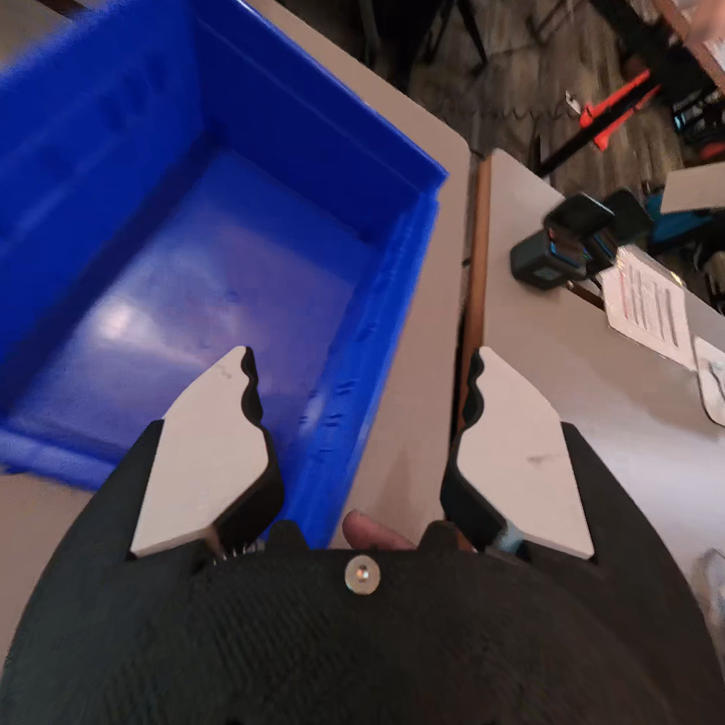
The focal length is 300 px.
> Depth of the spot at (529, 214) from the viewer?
around 44.3 centimeters
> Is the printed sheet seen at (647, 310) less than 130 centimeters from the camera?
yes
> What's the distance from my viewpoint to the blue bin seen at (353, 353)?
around 22.8 centimeters
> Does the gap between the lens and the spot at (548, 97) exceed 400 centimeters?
no
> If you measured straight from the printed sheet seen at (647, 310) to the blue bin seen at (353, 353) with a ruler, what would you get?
around 60.7 centimeters
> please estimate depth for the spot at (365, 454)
around 27.1 centimeters
